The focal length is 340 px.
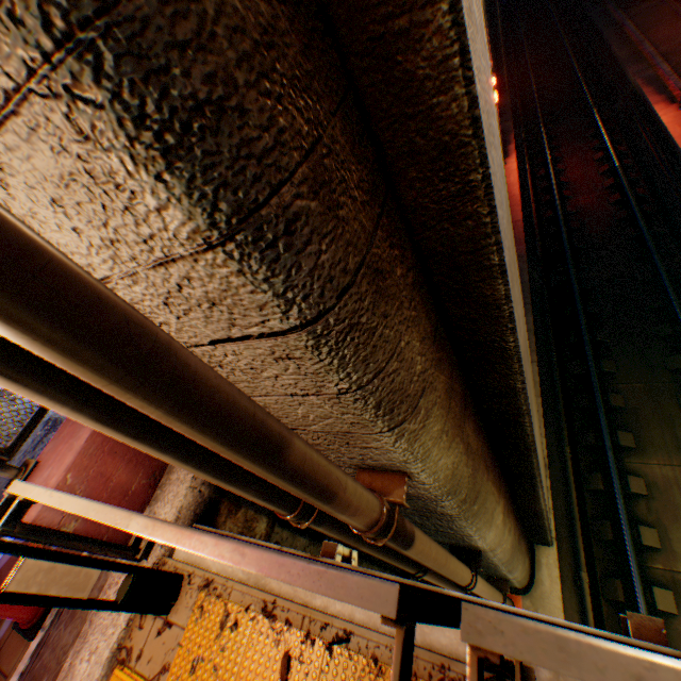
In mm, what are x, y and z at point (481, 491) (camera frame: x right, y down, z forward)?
(1168, 1247, 2820)

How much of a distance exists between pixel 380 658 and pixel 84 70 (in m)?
2.38

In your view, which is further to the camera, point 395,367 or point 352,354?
point 395,367

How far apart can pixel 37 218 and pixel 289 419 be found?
1.28 metres

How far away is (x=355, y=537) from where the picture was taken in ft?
8.76

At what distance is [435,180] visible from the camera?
55.2 inches

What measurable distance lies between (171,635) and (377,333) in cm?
245

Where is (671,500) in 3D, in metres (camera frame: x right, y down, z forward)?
(6.75, 3.26, 6.93)

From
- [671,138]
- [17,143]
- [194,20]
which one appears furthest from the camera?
[671,138]

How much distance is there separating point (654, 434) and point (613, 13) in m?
23.7

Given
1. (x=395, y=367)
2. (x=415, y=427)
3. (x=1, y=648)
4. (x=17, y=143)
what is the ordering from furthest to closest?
1. (x=1, y=648)
2. (x=415, y=427)
3. (x=395, y=367)
4. (x=17, y=143)

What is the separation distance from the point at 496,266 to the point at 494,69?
2207cm

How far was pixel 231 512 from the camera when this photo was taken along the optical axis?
339cm

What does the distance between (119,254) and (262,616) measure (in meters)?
2.14

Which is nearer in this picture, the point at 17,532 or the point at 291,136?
the point at 291,136

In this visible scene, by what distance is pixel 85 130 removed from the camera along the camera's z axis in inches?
27.4

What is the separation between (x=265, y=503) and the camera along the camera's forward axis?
1938 millimetres

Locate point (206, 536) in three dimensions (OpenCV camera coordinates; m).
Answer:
(-0.45, 0.66, 1.15)

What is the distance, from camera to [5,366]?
1.01 meters

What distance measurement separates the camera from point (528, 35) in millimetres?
24969

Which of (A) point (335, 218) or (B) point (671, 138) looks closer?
(A) point (335, 218)

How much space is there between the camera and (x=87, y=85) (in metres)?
0.63

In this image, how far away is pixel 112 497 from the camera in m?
2.67
